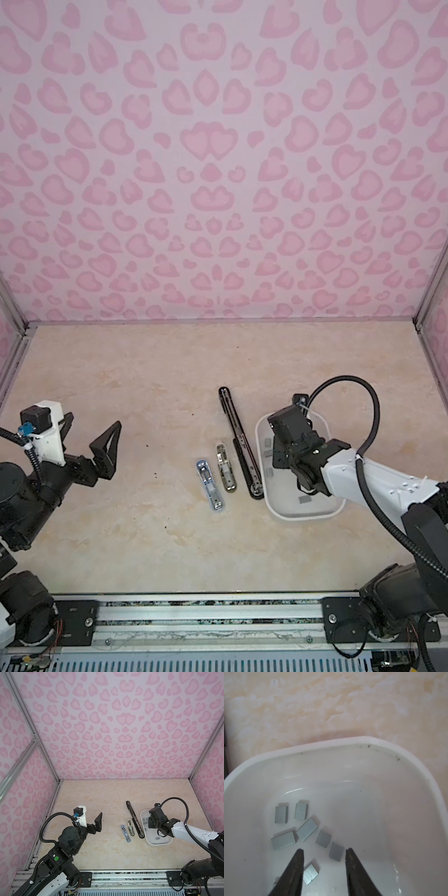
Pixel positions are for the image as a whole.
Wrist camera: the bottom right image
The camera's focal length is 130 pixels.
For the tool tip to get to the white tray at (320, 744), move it 0.1 inches left, 2.7 inches up and 1.4 inches forward.
